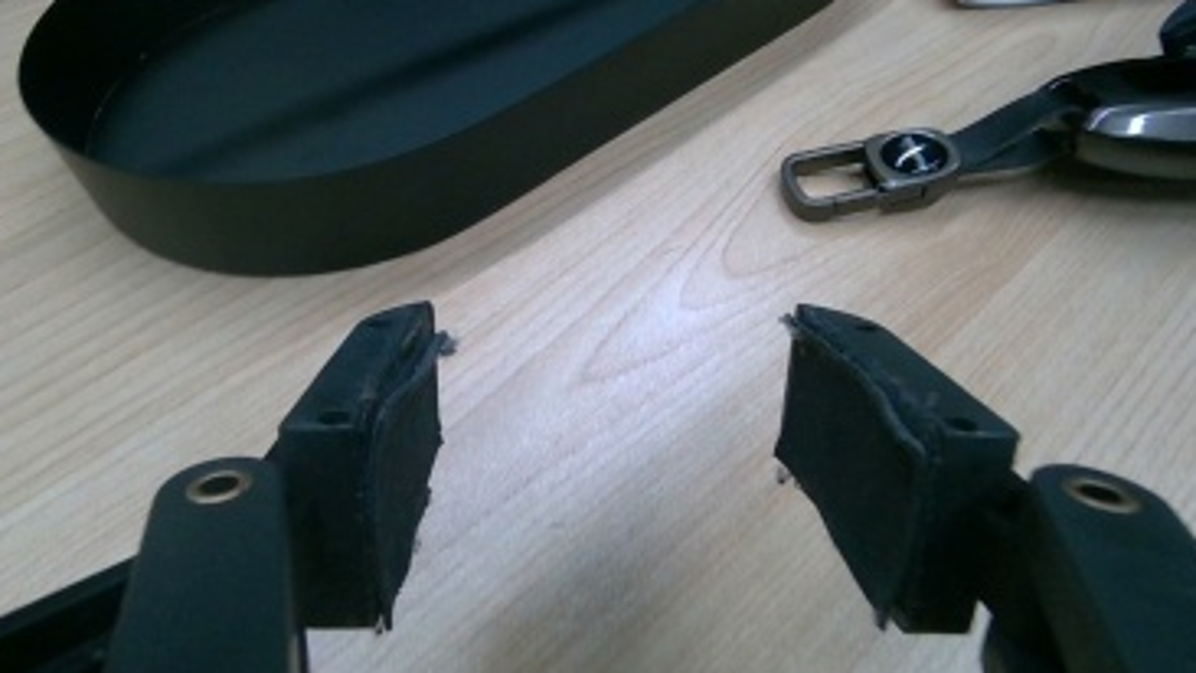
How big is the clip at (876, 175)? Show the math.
True span ≈ 4.2 cm
Edges: (786, 193), (959, 159)
Span in pixels = √((959 − 786)² + (193 − 159)²) = 176 px
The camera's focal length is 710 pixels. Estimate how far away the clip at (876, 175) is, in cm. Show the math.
Distance from the camera = focal length × true span ÷ span in pixels = 710 × 4.2 ÷ 176 = 16.9 cm
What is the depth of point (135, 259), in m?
0.181
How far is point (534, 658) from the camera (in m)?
0.119
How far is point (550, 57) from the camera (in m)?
0.228
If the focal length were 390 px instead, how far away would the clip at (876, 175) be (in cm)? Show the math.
Distance from the camera = focal length × true span ÷ span in pixels = 390 × 4.2 ÷ 176 = 9.3 cm
